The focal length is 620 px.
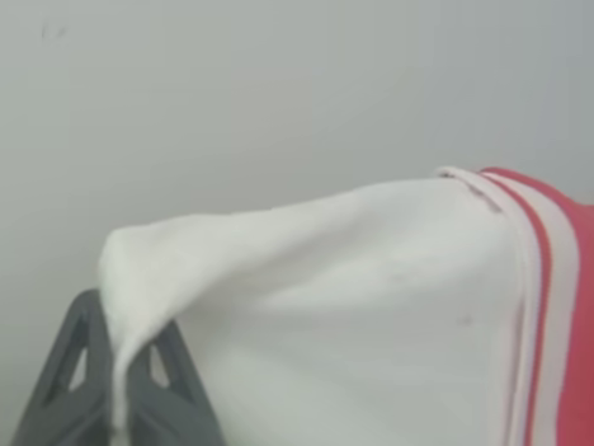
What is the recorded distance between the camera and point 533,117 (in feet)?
1.991

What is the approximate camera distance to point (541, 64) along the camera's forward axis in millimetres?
584

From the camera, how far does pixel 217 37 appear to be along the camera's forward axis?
478 millimetres

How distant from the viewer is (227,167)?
529mm

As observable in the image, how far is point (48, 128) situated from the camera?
1.518 feet

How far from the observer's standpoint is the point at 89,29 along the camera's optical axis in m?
0.441

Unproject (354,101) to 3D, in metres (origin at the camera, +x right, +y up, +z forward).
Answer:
(0.044, 0.099, 0.541)

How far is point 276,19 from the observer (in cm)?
48.8

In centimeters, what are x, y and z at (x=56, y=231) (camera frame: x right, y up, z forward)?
(-20.4, -0.6, 50.4)

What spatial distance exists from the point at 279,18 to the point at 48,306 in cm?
31.5

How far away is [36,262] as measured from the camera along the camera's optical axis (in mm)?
512

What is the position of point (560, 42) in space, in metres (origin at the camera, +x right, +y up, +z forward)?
(0.211, 0.148, 0.580)

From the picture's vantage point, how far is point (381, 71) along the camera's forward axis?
538 millimetres
